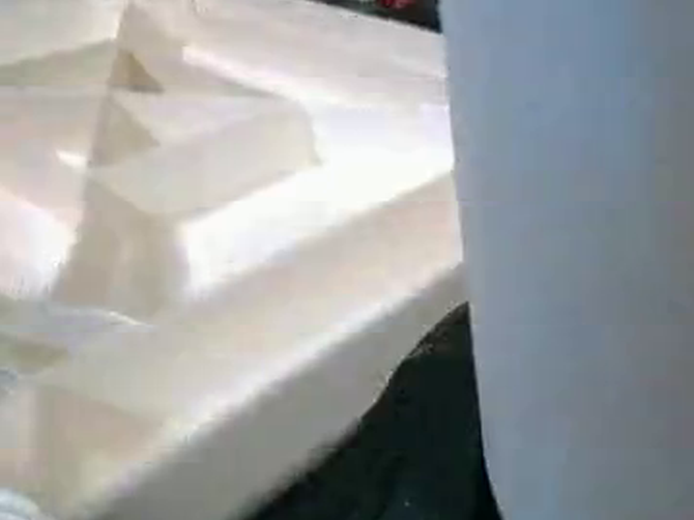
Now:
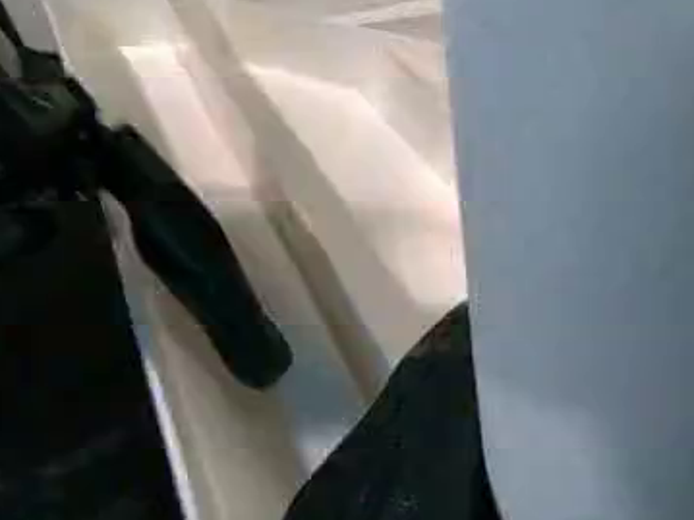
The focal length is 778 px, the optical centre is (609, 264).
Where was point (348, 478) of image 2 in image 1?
on the gripper
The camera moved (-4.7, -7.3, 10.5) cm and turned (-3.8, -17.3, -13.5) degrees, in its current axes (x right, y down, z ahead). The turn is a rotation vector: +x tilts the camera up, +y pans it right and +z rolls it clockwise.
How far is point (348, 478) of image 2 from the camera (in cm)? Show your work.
Match in image 1: it moves with the camera, so can't triangulate
Depth: about 7.0 cm
